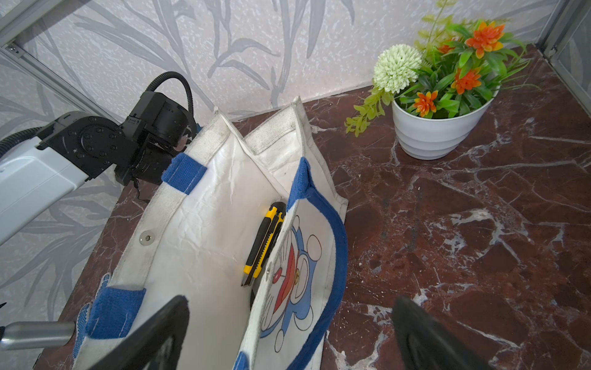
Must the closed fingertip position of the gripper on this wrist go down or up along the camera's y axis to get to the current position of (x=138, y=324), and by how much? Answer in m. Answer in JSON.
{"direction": "down", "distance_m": 0.076}

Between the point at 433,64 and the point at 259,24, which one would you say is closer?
the point at 433,64

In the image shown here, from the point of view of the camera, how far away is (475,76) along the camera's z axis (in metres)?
0.249

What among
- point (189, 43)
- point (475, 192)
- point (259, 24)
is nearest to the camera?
point (475, 192)

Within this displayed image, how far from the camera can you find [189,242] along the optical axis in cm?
26.6

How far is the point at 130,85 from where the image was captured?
0.627 meters

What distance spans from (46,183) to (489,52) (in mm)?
503

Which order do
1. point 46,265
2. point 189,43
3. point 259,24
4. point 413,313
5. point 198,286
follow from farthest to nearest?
point 46,265
point 189,43
point 259,24
point 198,286
point 413,313

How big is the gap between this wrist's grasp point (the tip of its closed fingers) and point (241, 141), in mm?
186

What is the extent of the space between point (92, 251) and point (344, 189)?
2.692 feet

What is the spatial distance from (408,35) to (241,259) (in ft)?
1.825

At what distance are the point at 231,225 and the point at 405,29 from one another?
20.48 inches

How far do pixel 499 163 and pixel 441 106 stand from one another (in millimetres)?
159

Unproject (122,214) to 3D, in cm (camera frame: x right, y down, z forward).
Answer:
(-51.8, 8.0, 64.6)

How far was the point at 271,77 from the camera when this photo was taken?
1.848ft

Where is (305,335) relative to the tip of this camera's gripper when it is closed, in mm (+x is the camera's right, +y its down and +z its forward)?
(24, 151, 206)

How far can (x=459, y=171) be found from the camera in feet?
1.150

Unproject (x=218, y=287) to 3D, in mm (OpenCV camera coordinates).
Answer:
(-101, 136, 300)

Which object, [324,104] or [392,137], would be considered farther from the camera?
[324,104]

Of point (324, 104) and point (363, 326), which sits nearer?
point (363, 326)

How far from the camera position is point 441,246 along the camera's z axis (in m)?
0.312

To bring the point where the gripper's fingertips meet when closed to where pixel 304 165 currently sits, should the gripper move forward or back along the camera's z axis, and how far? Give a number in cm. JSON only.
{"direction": "forward", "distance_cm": 8.6}

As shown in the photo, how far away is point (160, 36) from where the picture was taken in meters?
0.504

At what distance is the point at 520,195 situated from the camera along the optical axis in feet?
1.002

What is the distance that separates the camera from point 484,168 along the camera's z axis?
339 mm

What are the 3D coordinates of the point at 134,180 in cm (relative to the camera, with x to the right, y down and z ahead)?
(-24.0, -0.8, 32.4)

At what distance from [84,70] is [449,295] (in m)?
0.977
